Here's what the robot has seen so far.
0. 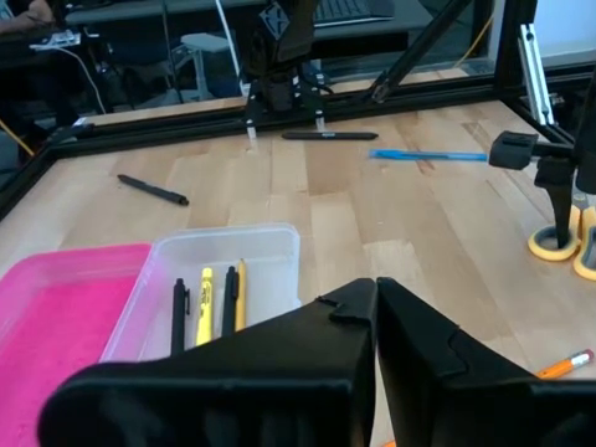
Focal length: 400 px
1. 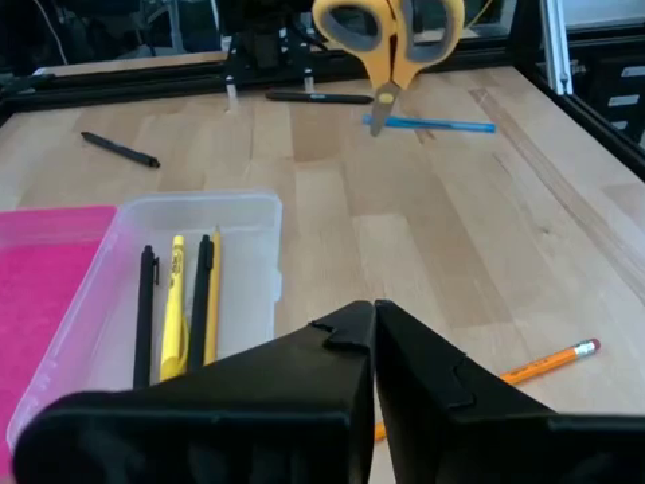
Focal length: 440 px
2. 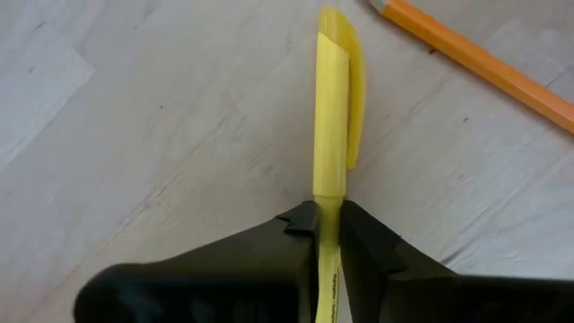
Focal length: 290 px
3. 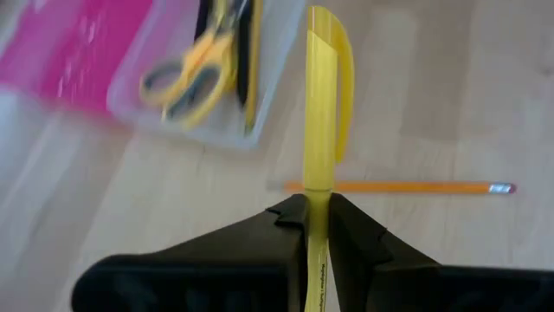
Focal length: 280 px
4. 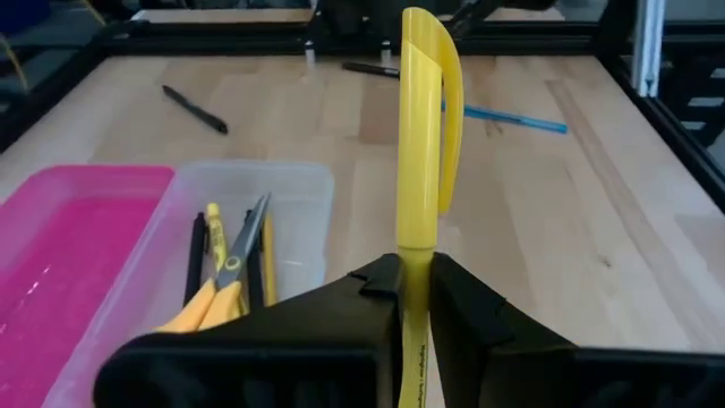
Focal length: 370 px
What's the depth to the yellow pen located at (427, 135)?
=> 97 millimeters
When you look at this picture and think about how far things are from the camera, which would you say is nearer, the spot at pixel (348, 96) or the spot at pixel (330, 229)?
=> the spot at pixel (330, 229)
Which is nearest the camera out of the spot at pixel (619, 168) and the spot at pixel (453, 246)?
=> the spot at pixel (453, 246)
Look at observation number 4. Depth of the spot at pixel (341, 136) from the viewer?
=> 397 millimeters
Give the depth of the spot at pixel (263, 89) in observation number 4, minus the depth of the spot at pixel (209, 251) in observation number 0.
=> 73 millimeters
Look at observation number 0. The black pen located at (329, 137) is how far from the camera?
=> 584 millimeters
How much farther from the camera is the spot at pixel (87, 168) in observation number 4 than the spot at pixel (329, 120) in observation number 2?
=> 228 millimeters
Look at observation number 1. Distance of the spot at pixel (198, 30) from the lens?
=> 1848 millimeters
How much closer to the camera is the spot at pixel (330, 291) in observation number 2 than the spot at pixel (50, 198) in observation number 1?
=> 338 millimeters
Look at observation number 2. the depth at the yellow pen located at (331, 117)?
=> 100 millimeters
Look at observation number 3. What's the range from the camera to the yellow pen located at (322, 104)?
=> 98 millimeters
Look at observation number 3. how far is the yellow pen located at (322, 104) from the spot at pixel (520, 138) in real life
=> 225 millimeters
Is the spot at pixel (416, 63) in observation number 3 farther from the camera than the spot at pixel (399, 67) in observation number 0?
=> no
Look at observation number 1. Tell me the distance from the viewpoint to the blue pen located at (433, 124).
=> 505 millimeters
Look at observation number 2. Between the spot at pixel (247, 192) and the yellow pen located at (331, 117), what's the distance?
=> 40 millimeters
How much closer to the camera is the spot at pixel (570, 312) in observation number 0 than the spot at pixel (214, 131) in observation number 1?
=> 232 millimeters
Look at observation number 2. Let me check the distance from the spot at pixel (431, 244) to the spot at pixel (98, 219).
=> 125 millimeters
